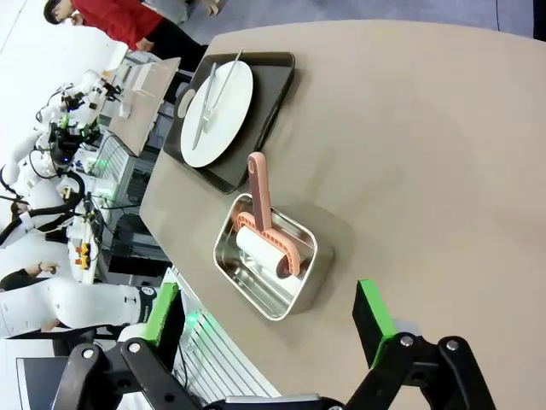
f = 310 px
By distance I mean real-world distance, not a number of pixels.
The vector from point (522,226) to point (380,337) has a length of 264 mm.
The vector from point (119,253) to point (521,192) has a length of 2073 mm.
The vector from point (207,339) to point (263,344) has a length of 380 mm.
Point (207,339) sits 766 mm from the camera.
